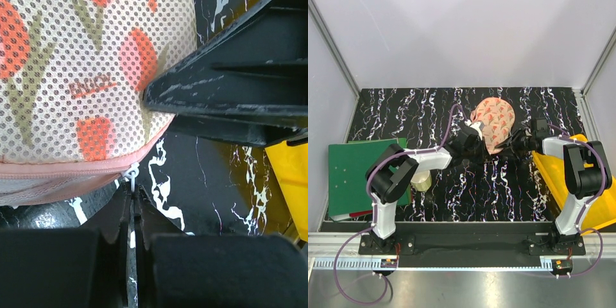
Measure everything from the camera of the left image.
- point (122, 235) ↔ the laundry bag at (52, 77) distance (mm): 67
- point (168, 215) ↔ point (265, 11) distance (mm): 173
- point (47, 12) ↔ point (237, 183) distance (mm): 266
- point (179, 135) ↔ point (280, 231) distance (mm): 274
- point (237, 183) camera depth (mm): 302
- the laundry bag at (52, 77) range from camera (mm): 96
